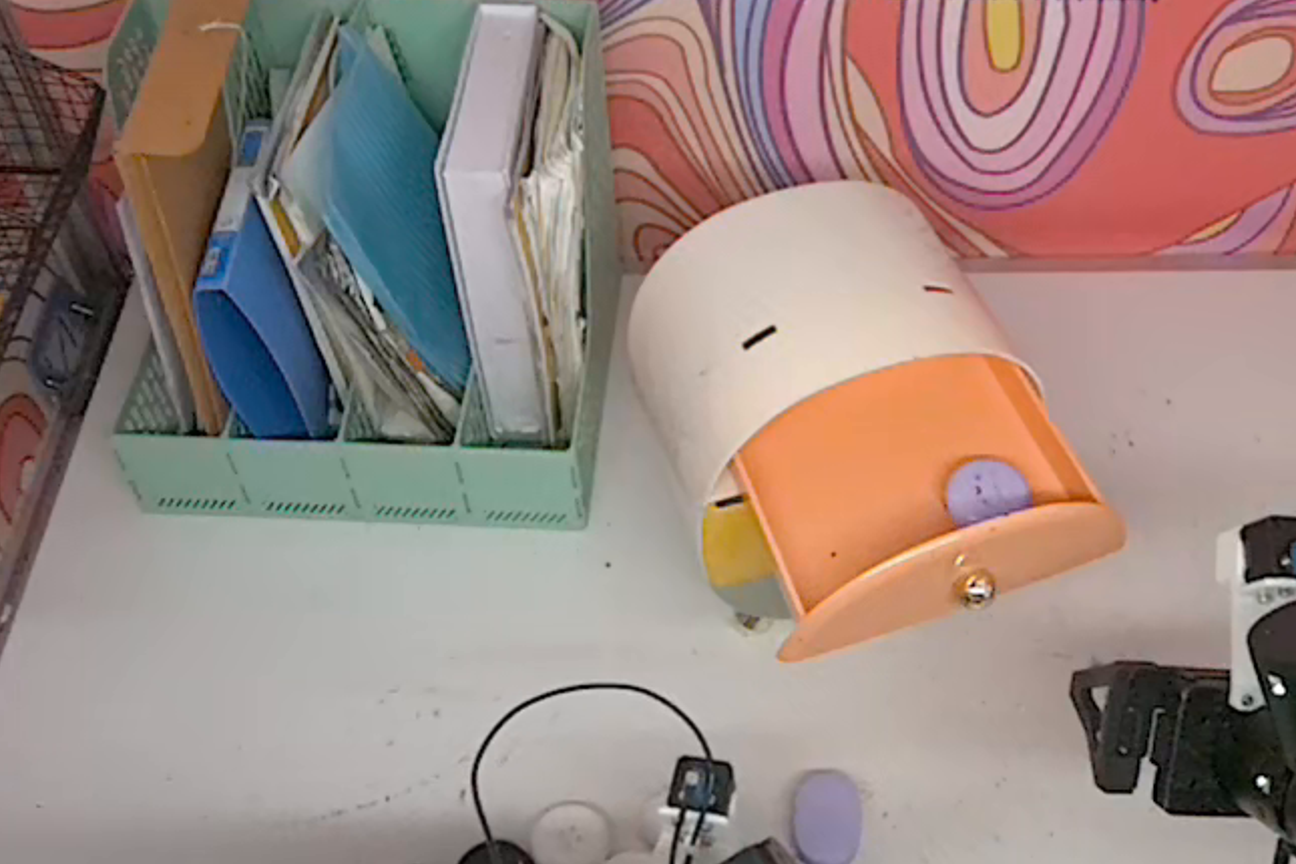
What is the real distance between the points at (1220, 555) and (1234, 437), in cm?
40.5
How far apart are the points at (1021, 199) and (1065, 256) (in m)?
0.072
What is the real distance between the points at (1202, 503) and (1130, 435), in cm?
7.5
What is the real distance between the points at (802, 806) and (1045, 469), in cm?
26.1
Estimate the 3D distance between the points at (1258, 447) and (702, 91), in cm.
50.4
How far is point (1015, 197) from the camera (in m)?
1.216
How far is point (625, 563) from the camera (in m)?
1.049
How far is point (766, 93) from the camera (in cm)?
114.3
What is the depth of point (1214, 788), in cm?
71.1
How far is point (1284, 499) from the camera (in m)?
1.092
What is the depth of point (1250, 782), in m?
0.677
